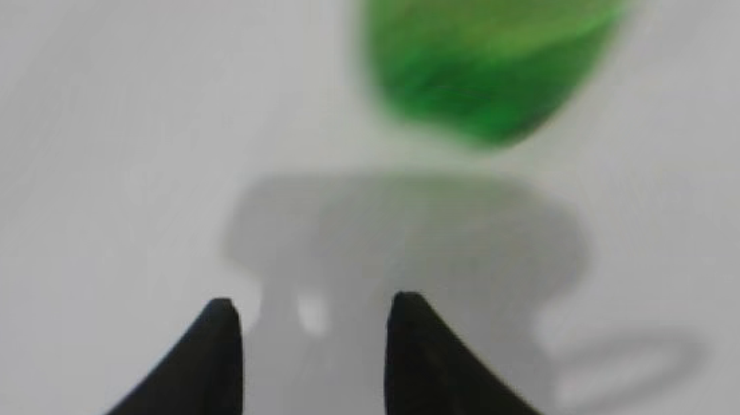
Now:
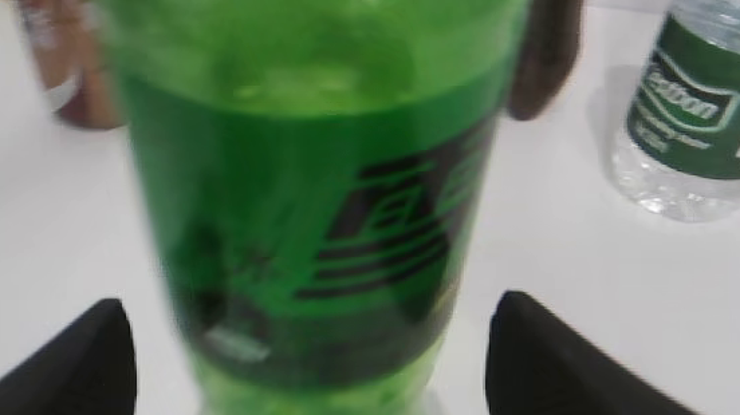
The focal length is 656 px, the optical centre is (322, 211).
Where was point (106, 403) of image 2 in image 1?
on the gripper
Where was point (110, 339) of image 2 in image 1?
on the gripper
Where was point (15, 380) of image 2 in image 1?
on the gripper
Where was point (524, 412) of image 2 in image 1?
on the gripper
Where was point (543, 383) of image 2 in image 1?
on the gripper
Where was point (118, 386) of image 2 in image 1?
on the gripper
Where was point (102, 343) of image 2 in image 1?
on the gripper
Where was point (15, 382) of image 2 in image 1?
on the gripper
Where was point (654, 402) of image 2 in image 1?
on the gripper
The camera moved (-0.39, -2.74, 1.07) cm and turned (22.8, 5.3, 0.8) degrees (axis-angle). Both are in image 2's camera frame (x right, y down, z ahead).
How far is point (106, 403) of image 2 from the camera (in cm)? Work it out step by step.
Same point in image 1: it moves with the camera, so can't triangulate
Depth by eye ≈ 10.5 cm
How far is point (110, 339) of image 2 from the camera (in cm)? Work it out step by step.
Same point in image 1: it moves with the camera, so can't triangulate
Depth by eye ≈ 10.7 cm
